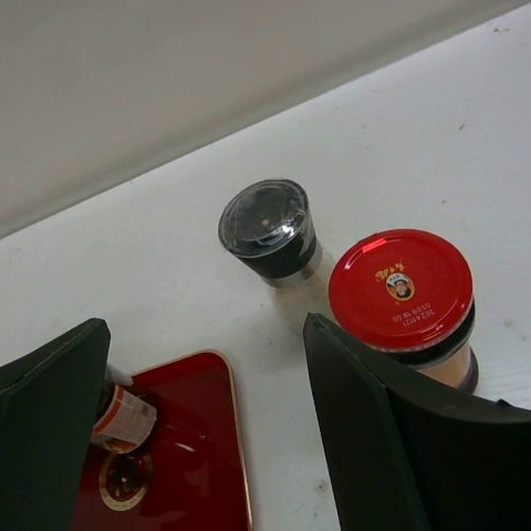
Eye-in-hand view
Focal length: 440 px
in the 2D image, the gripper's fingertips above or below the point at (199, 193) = below
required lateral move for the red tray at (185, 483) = left
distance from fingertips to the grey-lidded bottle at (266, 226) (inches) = 5.3
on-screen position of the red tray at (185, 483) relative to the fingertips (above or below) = below
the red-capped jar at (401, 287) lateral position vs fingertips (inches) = right: 3.6
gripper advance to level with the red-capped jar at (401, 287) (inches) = 1.7
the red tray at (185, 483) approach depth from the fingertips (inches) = 0.4
